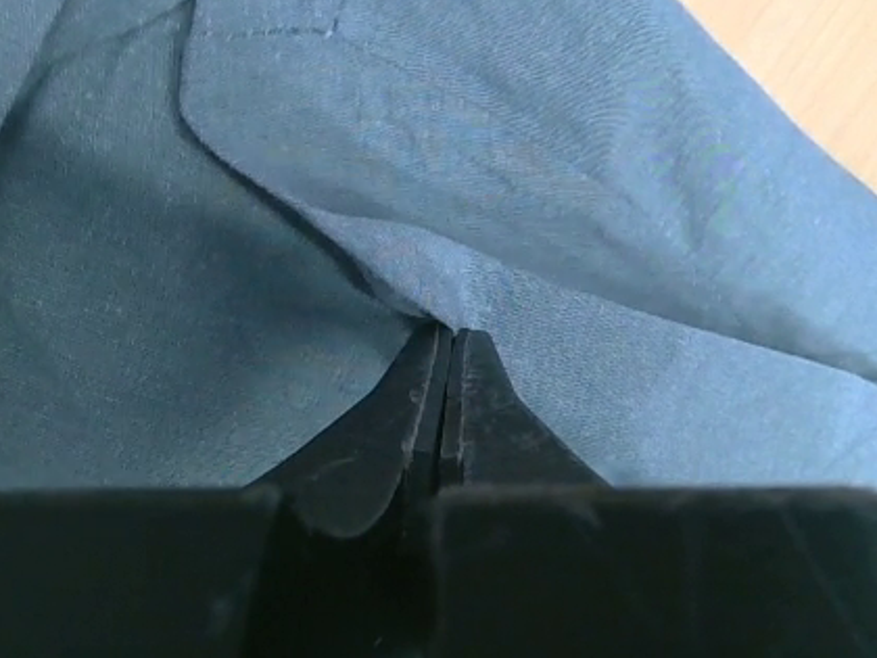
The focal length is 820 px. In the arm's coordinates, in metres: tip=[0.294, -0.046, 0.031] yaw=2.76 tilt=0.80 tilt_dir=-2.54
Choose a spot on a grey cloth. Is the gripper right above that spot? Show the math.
Grey cloth: pixel (157, 161)
Where the gripper would land: (421, 323)
Gap right in the picture ≈ -0.046 m
Gap up in the picture ≈ 0.036 m
Picture right, in the arm's axes = (cos(yaw), sin(yaw)) = (cos(2.76), sin(2.76)) = (-0.928, 0.372)
Picture up, in the arm's axes = (-sin(yaw), cos(yaw)) = (-0.372, -0.928)
Move = gap right × picture right + gap up × picture up = -0.046 × (-0.928, 0.372) + 0.036 × (-0.372, -0.928) = (0.029, -0.051) m
New position = tip + move = (0.294, -0.046) + (0.029, -0.051) = (0.323, -0.097) m
Distance to move = √(0.029² + (-0.051)²) = 0.059 m
Lined up (within 0.02 m)? 0.059 ≥ 0.02, so no
